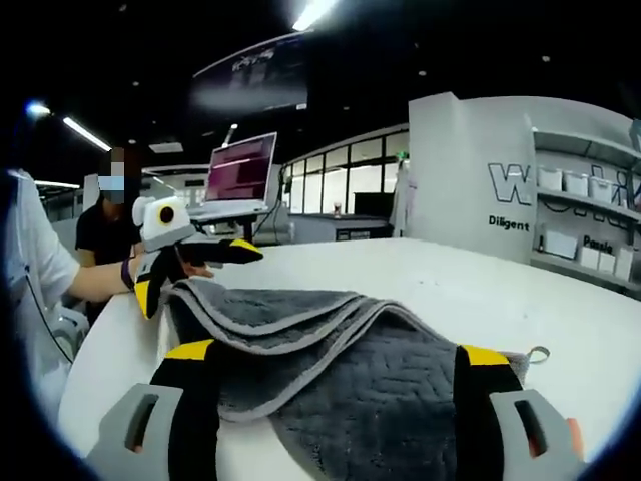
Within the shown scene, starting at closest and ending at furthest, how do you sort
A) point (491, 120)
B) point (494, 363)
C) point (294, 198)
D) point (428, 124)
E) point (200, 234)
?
1. point (494, 363)
2. point (200, 234)
3. point (491, 120)
4. point (428, 124)
5. point (294, 198)

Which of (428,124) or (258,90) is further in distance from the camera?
(428,124)

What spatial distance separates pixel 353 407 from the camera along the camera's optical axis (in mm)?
114

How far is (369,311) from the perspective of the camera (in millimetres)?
177

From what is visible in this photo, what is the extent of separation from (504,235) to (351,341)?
2.644m

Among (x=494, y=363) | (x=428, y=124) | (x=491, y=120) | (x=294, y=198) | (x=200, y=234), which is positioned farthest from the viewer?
(x=294, y=198)

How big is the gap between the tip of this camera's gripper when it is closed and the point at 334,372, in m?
0.039

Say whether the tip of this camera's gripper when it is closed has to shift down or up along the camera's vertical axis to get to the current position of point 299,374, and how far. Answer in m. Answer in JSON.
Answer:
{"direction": "down", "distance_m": 0.028}

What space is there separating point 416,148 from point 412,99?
878mm

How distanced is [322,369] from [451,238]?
108.46 inches

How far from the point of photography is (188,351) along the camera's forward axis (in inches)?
3.17

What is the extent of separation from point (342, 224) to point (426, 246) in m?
1.588

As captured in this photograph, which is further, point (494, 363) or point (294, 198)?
point (294, 198)

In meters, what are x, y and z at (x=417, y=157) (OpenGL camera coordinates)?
(1.154, 1.275, -2.549)

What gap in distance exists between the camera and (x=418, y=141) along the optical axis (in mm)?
2490

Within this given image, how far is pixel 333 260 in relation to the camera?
586 mm

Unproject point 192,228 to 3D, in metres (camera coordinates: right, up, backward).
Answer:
(-0.209, 0.033, -0.266)

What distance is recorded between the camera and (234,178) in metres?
0.660

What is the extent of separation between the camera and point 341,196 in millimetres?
4977

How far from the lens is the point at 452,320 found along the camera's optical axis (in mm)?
264

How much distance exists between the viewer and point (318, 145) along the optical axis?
512.3 centimetres

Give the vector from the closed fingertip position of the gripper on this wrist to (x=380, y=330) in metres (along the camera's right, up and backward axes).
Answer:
(0.033, -0.019, -0.058)

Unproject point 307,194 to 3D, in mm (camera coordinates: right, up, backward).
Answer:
(-719, 1615, -5965)

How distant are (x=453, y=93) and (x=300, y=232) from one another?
9.817ft

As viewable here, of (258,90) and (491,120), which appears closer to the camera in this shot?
(258,90)

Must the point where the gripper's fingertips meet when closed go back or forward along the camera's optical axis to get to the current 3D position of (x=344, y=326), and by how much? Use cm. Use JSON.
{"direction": "forward", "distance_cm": 3.6}

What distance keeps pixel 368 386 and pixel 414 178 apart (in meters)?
2.935
